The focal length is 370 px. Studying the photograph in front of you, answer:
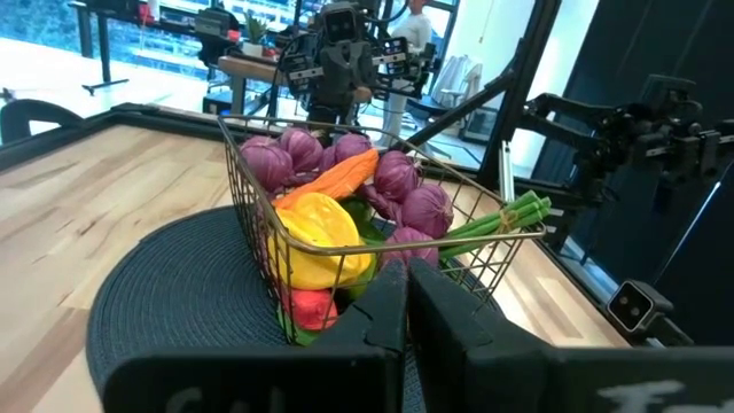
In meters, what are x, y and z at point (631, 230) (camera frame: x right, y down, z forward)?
(1.657, 0.123, 2.337)

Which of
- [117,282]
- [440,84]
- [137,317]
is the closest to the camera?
[137,317]

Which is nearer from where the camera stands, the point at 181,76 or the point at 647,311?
the point at 647,311

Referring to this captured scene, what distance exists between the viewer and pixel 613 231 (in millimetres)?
2494

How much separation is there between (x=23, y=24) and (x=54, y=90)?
2.500ft

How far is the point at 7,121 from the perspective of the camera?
53.8 cm

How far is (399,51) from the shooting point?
568 mm

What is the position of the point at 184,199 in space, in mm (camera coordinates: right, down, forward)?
(-241, -15, 478)

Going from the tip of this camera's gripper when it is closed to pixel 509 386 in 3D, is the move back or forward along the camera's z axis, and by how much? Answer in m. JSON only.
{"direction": "back", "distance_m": 0.066}

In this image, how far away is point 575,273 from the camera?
51.5 cm

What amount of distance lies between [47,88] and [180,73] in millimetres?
1181

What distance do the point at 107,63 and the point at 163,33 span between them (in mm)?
692

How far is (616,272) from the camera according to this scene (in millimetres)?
2414

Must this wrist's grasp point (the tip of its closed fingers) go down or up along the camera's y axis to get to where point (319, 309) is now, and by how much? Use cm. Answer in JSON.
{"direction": "down", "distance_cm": 4.9}

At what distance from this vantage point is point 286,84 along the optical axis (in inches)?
22.24

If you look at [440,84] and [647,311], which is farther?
[440,84]

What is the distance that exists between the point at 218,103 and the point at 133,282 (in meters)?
2.635

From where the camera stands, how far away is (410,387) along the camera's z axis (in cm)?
28.4

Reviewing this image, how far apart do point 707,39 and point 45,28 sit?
5341 millimetres

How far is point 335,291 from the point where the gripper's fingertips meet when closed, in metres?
0.156

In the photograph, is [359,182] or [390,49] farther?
[390,49]

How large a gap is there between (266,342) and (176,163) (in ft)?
1.304

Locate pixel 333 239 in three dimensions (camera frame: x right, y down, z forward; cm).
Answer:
(-2.7, 2.1, 27.2)

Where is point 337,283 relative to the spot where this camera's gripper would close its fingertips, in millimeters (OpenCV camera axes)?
(-32, 31, 143)

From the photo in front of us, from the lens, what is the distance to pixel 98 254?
13.67 inches

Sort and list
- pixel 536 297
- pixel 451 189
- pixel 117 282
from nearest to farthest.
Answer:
1. pixel 117 282
2. pixel 536 297
3. pixel 451 189

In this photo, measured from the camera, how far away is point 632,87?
94.01 inches
